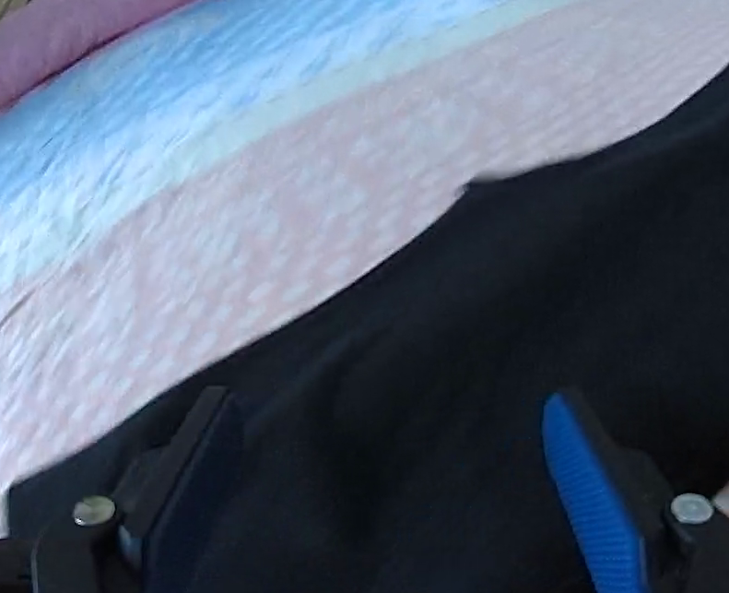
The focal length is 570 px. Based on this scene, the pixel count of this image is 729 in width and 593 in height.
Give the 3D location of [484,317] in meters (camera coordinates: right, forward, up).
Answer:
(0.043, 0.199, -0.008)

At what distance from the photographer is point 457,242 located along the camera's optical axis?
0.767 ft

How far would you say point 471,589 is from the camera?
0.456 feet

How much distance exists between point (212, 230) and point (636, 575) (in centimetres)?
32.2

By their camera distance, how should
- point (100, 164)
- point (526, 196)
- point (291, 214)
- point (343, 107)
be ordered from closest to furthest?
1. point (526, 196)
2. point (291, 214)
3. point (343, 107)
4. point (100, 164)

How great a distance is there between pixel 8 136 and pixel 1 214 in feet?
1.580

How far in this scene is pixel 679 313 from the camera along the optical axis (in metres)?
0.180

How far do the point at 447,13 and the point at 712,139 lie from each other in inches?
16.42

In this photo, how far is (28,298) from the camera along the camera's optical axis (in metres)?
0.360

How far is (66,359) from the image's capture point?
29.0 centimetres

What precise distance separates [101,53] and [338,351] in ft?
4.100

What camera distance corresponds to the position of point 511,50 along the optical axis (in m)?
0.430

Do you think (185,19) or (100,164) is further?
(185,19)

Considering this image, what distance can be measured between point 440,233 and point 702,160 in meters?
0.130

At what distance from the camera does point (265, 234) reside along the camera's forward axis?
1.062ft

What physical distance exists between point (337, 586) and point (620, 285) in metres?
0.144

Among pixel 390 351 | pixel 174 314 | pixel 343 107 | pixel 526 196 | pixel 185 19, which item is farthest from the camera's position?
pixel 185 19

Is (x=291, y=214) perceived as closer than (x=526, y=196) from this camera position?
No

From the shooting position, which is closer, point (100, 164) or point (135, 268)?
point (135, 268)

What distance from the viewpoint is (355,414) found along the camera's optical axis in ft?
0.615

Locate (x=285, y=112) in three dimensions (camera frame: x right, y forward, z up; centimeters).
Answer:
(-6.8, 45.6, 15.5)

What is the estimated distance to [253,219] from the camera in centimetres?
33.9

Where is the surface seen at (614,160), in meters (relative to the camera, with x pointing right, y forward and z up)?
(0.117, 0.241, 0.063)
